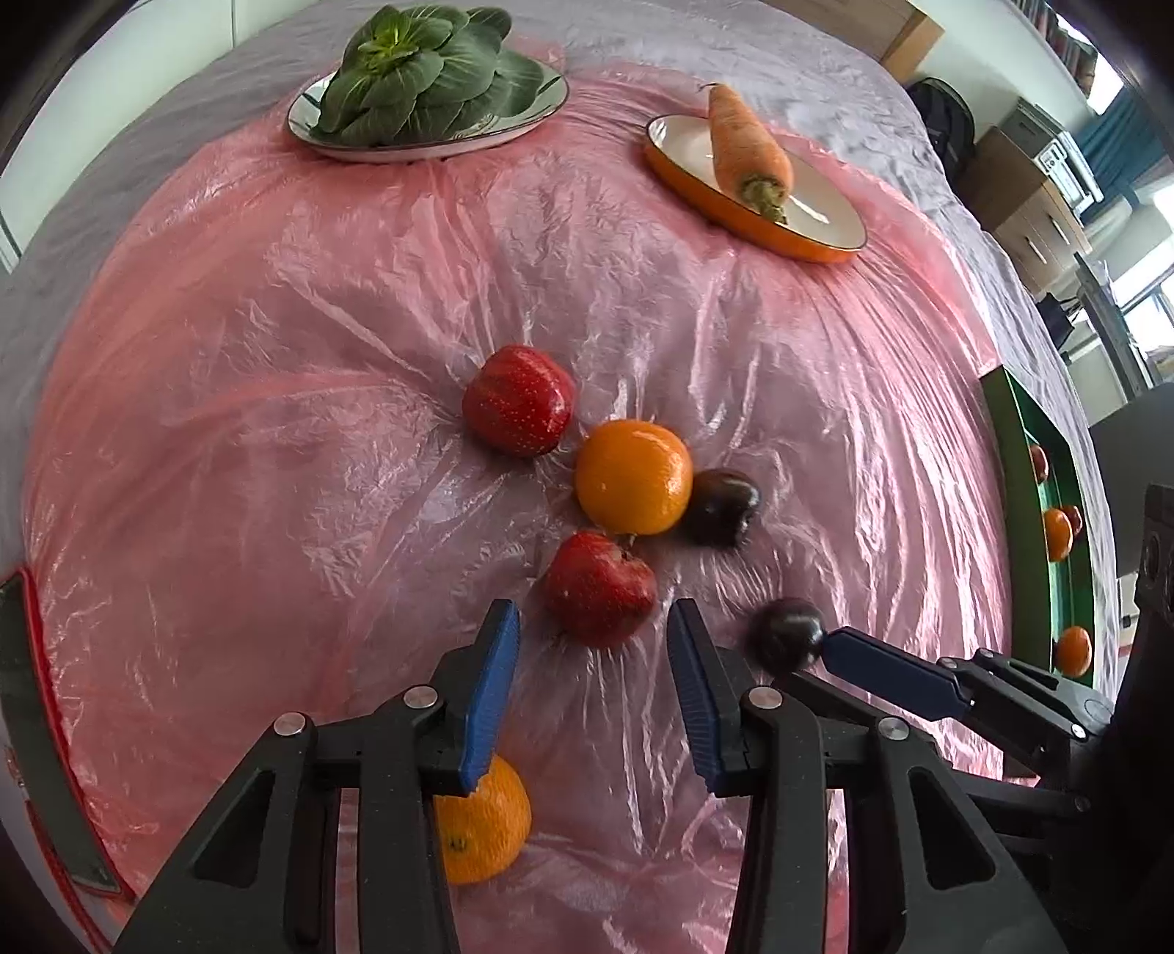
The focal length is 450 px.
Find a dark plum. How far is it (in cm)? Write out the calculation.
Position in the image: (721, 505)
Endpoints: (708, 547), (734, 472)
Apparent size = √((734 - 708)² + (547 - 472)²) = 79 px
Physical size ≈ 2.7 cm
Depth = focal length × physical size / apparent size = 450 × 2.7 / 79 = 15.4 cm
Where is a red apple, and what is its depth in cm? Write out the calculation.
Position in the image: (596, 585)
Endpoints: (552, 561), (642, 624)
Apparent size = √((642 - 552)² + (624 - 561)²) = 110 px
Physical size ≈ 3.2 cm
Depth = focal length × physical size / apparent size = 450 × 3.2 / 110 = 13.1 cm
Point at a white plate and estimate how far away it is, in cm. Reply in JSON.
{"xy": [432, 142], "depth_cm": 17.0}
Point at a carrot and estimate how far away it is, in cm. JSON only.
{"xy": [749, 150], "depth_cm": 19.6}
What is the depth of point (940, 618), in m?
0.160
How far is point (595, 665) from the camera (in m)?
0.133
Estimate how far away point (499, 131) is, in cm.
18.5
